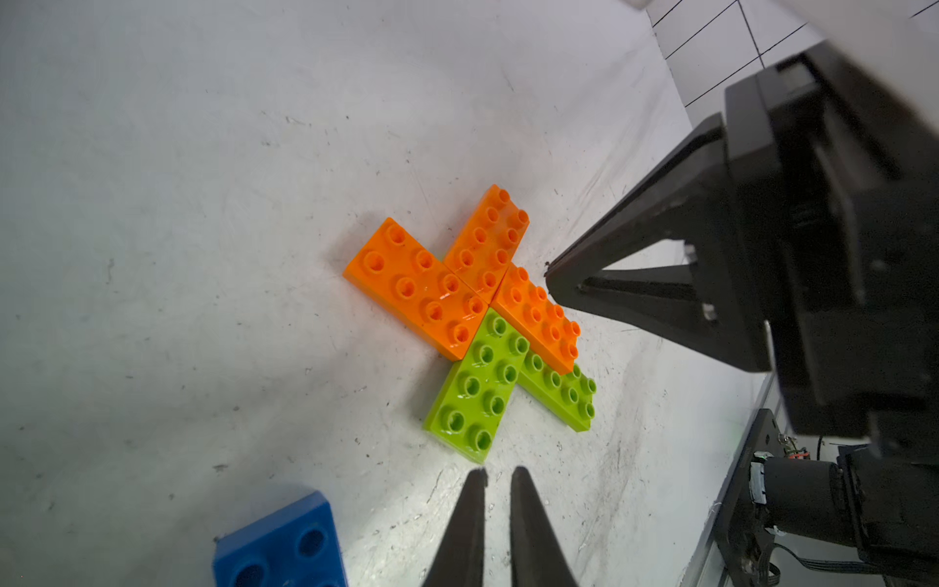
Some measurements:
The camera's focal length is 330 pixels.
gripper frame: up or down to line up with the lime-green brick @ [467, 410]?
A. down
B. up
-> A
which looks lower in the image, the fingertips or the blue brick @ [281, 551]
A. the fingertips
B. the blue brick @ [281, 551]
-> B
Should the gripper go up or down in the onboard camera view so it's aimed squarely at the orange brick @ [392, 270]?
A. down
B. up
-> B
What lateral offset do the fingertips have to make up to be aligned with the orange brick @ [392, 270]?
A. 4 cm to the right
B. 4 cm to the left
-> B
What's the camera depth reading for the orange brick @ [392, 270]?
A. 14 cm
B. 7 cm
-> A
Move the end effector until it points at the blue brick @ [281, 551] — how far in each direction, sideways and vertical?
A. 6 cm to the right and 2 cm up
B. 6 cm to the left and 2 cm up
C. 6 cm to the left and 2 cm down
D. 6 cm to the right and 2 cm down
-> C
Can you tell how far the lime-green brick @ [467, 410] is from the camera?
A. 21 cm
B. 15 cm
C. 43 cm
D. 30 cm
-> B
